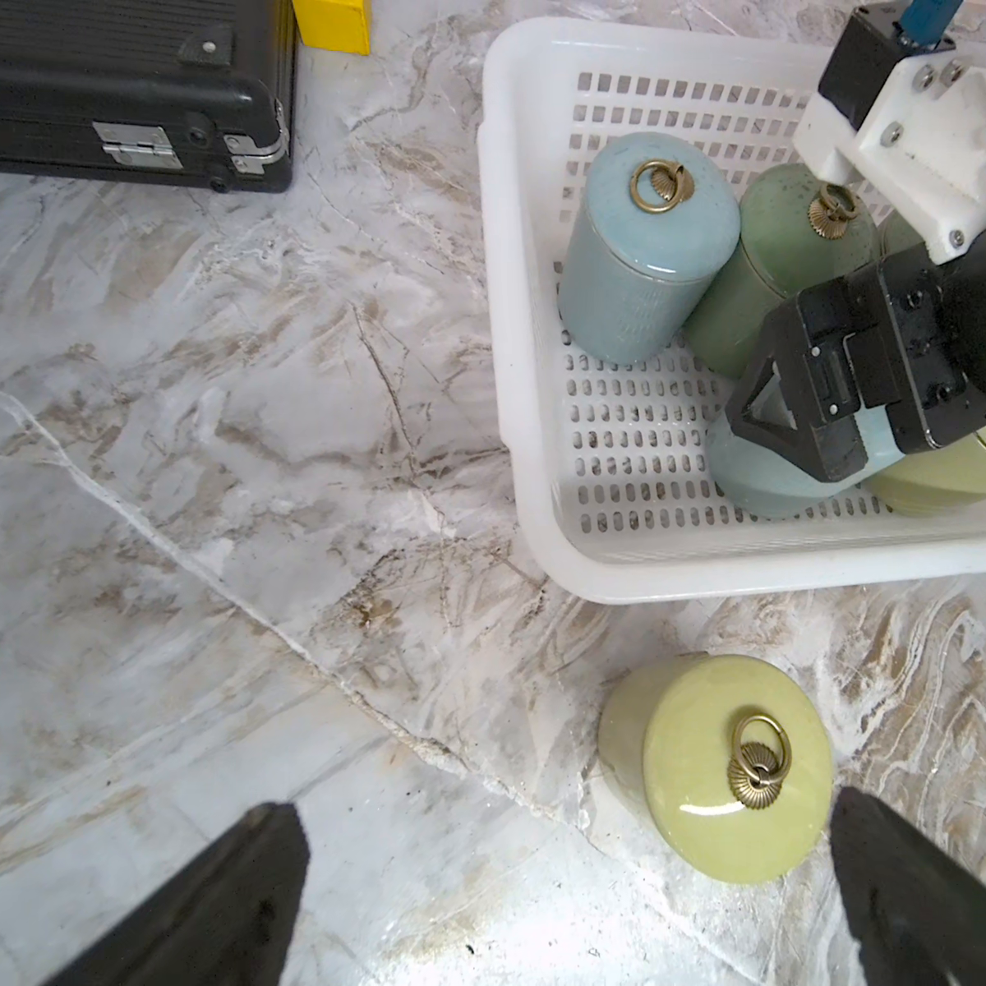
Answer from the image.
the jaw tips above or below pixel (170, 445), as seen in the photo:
Below
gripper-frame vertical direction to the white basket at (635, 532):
Down
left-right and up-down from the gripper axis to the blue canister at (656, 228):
0.040 meters right and 0.082 meters up
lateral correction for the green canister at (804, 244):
Right
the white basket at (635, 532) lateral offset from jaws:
0.038 meters right
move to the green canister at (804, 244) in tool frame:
0.115 meters right, 0.075 meters up and 0.234 meters forward
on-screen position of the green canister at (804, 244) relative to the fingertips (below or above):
Above
